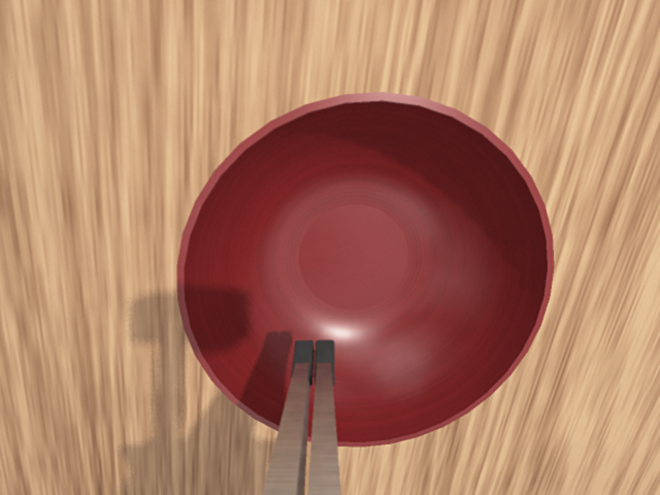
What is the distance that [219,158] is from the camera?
0.179 metres

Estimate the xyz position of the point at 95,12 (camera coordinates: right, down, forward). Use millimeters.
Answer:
(-116, -116, 158)

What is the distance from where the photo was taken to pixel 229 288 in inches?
6.59

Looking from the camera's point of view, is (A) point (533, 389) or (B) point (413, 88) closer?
(B) point (413, 88)

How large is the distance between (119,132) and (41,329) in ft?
0.444

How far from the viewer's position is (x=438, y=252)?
0.191 m

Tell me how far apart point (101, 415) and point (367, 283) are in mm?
205

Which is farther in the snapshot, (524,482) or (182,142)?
(524,482)

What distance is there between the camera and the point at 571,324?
0.223m

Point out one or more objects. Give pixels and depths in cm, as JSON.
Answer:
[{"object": "bowl", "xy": [367, 264], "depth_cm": 19.7}]

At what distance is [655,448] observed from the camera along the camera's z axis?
25.9 cm

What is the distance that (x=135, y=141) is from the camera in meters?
0.175

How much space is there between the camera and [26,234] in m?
0.185

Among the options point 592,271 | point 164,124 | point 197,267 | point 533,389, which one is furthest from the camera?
point 533,389

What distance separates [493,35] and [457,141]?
81 mm

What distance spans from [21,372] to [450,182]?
29.1 centimetres

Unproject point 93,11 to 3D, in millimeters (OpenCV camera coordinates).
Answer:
(-117, -117, 158)

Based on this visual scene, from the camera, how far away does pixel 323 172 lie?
0.171 m
